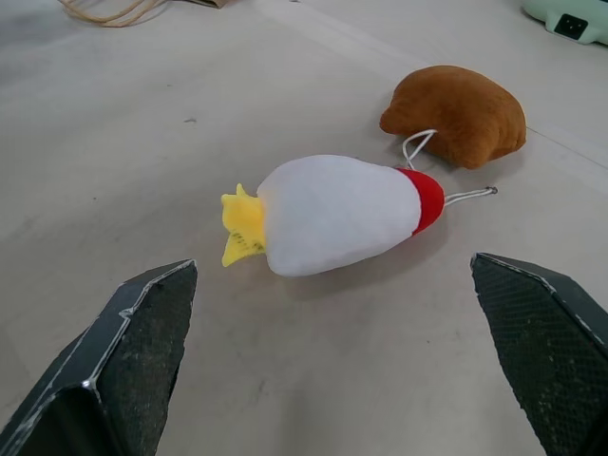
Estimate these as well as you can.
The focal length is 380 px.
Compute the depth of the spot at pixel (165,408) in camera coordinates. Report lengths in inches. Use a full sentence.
The camera is separated from the spot at pixel (165,408) by 3.1 in.
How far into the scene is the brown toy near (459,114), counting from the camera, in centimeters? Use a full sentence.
The z-distance from the camera to the brown toy near (459,114) is 22.7 cm.
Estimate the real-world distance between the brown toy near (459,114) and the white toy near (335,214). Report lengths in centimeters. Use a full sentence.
Between the brown toy near (459,114) and the white toy near (335,214), the distance is 12.1 cm.
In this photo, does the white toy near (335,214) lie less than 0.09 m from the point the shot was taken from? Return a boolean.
False
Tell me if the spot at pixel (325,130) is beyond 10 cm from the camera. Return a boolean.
True
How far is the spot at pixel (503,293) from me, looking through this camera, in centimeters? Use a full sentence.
Measured from the camera, the spot at pixel (503,293) is 8.8 cm away.
